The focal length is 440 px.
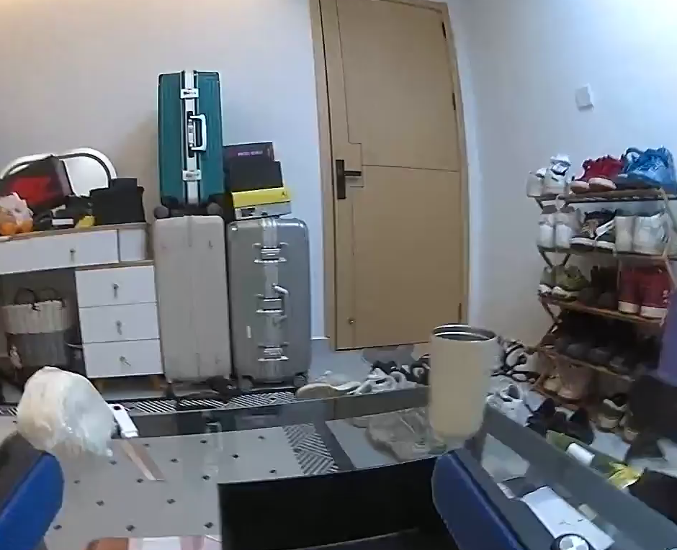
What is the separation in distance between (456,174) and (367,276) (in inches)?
33.15

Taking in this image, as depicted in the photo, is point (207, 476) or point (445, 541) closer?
point (445, 541)

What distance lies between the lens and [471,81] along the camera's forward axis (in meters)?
2.566

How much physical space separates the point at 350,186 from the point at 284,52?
2.682ft

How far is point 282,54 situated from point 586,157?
5.308 feet

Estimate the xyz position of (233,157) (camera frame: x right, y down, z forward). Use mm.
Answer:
(-440, -522, 1854)

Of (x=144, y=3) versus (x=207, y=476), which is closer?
(x=207, y=476)

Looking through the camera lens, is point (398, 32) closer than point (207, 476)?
No

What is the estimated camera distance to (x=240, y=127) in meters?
2.146

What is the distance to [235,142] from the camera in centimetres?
214.1

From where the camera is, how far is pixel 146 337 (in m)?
1.665

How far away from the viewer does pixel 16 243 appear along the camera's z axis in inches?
57.02

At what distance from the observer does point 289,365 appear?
1.830m

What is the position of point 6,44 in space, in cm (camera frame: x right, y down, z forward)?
(-170.2, -135.9, 168.0)

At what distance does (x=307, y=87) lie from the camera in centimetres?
224.1

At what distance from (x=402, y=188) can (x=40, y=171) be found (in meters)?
1.876

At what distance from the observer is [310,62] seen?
223.6 cm

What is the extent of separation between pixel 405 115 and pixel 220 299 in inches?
59.65

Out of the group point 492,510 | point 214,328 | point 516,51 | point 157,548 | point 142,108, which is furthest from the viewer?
point 516,51

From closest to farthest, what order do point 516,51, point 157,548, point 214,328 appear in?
point 157,548 → point 214,328 → point 516,51

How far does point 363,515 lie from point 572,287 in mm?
1605

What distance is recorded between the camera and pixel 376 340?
8.171 feet

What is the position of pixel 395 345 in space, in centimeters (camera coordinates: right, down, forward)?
(33.3, 39.7, 253.2)
